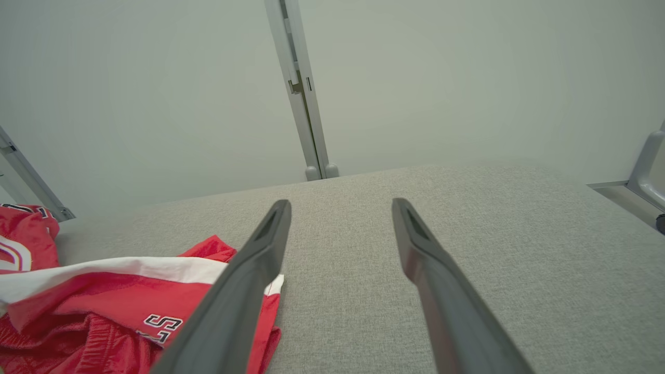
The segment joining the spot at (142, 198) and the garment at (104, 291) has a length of 83.4 cm.
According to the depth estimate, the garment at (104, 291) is 22.4 cm from the camera.
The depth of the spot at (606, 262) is 23.8 cm.
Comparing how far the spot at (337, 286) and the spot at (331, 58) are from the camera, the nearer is the spot at (337, 286).
